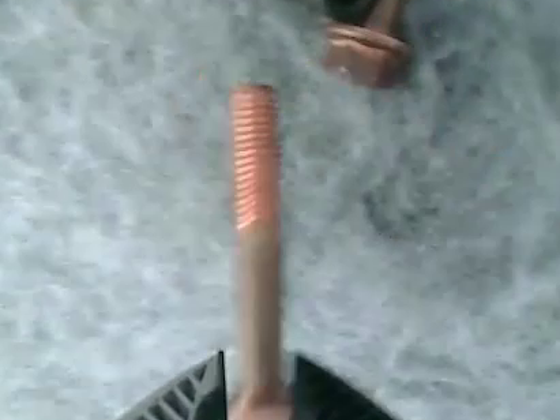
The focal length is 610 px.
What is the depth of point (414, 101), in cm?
16.1
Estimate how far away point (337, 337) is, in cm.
18.4
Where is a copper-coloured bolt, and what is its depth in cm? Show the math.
Position in the image: (368, 53)
Endpoints: (328, 27), (396, 30)
Apparent size = √((396 - 328)² + (30 - 27)²) = 68 px
Real size ≈ 1.7 cm
Depth = focal length · real size / apparent size = 610 · 1.7 / 68 = 15.2 cm
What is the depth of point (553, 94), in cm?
15.4
